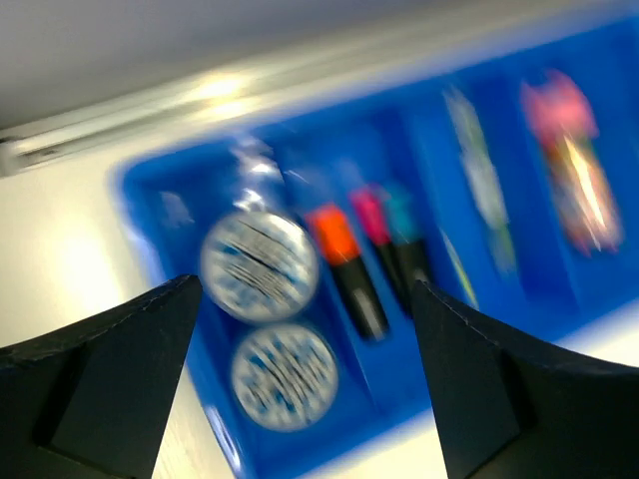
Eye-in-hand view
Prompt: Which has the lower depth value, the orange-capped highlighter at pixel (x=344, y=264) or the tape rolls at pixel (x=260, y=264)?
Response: the tape rolls

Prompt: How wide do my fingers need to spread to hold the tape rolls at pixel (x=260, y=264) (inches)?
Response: 2.5 inches

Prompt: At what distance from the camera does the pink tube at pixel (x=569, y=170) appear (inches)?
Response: 11.5 inches

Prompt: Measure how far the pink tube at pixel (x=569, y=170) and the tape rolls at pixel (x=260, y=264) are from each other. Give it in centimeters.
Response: 24.2 centimeters

